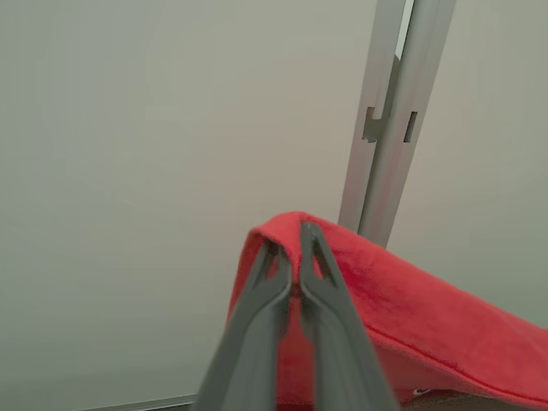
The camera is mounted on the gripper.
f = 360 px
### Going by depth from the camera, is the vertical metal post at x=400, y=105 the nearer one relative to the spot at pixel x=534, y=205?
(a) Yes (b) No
a

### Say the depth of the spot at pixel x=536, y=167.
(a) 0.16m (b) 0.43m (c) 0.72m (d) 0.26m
b

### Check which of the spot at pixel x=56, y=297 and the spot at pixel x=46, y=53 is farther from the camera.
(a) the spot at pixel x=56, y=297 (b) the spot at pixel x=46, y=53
a

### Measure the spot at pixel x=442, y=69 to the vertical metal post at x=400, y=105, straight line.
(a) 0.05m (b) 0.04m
a

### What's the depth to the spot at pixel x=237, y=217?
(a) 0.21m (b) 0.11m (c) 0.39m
c

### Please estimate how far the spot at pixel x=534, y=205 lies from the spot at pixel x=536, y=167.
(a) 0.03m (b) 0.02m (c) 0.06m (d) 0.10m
c

